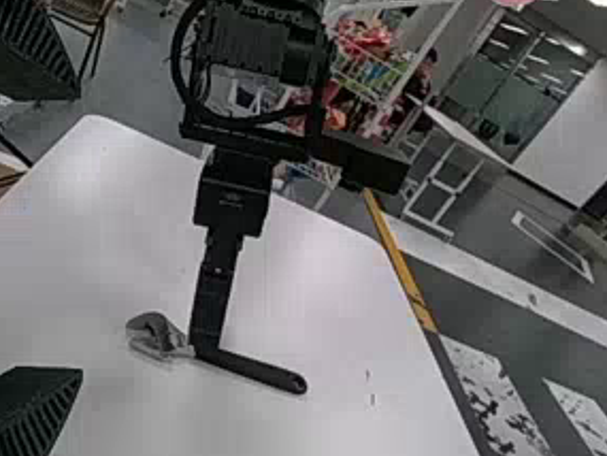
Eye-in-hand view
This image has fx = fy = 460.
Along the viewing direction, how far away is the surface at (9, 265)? 39.9 centimeters
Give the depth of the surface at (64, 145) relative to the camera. 61.1 centimeters
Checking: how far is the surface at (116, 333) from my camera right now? 40.7 centimeters
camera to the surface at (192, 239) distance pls 59.6 centimeters
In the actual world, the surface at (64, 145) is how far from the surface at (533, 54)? 629.5 centimeters
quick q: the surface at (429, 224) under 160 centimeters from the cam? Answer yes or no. No
